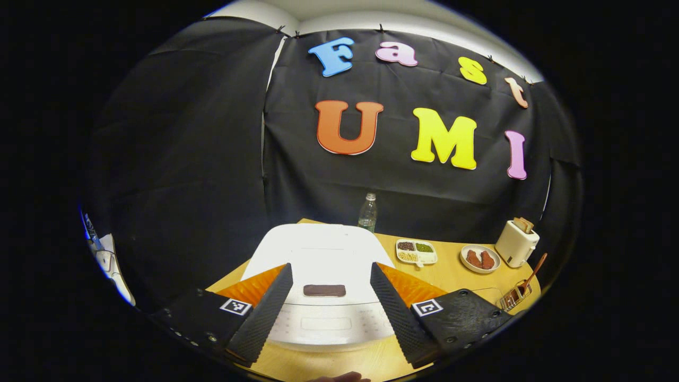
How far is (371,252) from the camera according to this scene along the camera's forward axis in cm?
27.8

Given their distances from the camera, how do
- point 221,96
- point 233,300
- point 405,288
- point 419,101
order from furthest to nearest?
point 419,101 > point 221,96 > point 405,288 > point 233,300

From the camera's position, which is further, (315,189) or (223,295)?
(315,189)

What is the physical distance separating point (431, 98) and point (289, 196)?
89.2 centimetres

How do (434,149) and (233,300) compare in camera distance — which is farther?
(434,149)

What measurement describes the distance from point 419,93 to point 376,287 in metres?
0.851

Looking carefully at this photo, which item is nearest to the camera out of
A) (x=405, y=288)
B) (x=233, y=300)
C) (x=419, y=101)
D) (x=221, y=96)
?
(x=233, y=300)

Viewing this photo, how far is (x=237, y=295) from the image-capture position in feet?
0.249

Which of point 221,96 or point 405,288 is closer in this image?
point 405,288

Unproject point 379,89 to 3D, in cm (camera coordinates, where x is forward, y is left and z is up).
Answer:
(63.1, -18.5, 55.0)

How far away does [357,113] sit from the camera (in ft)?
2.256

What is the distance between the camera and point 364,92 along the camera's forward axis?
650mm

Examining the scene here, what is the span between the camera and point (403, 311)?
6.8 cm

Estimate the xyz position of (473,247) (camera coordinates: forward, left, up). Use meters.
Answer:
(0.513, -0.563, -0.254)

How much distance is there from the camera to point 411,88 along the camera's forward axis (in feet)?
1.944

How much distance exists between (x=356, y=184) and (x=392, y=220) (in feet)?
0.861

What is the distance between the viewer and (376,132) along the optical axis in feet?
2.273

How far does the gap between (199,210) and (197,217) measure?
0.121ft

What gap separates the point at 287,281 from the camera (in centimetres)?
12.5

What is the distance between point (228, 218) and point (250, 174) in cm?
26.7

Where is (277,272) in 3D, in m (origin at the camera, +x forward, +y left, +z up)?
(0.126, 0.054, -0.078)

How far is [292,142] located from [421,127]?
1.999 ft

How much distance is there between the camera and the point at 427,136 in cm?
64.4
